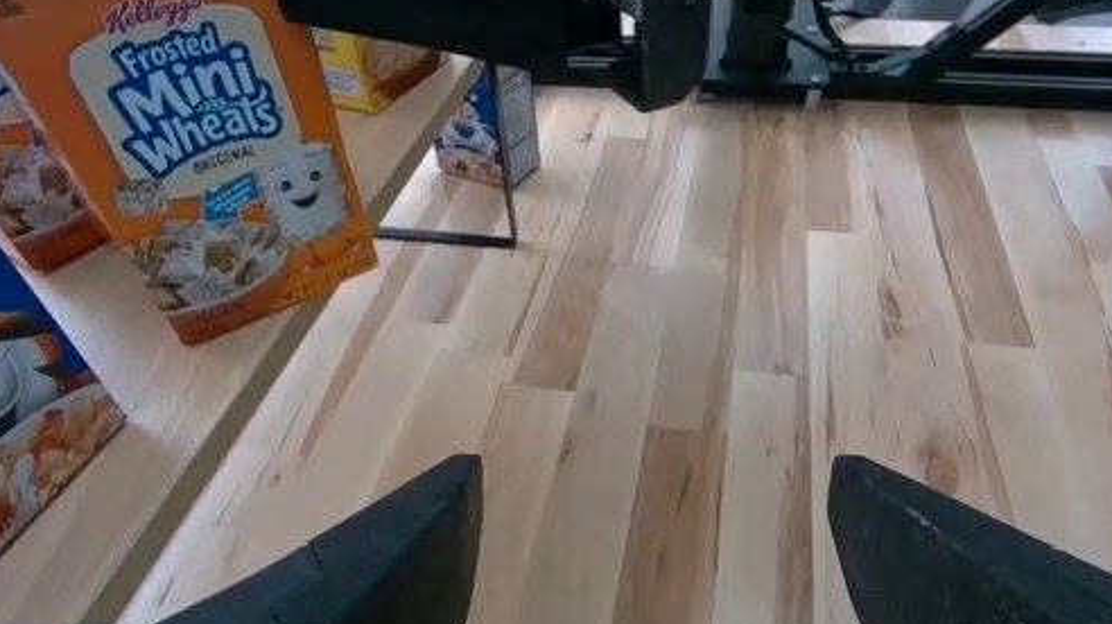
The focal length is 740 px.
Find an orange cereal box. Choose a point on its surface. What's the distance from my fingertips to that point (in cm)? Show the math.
Where the fingertips would meet: at (667, 492), depth ≈ 11.0 cm
Orange cereal box: at (166, 71), depth ≈ 19.2 cm
Forward = object depth − fingertip depth = 19.2 − 11.0 = 8.2 cm
Right of the fingertips ≈ -12.5 cm
Down from the fingertips ≈ -9.7 cm
Straight-line distance = √(forward² + right² + down²) = √(8.2² + (-12.5)² + (-9.7)²) = 17.8 cm
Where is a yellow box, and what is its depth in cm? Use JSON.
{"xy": [376, 71], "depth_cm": 34.6}
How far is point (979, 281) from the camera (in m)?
0.477
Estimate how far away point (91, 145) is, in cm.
19.3
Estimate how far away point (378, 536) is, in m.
0.078
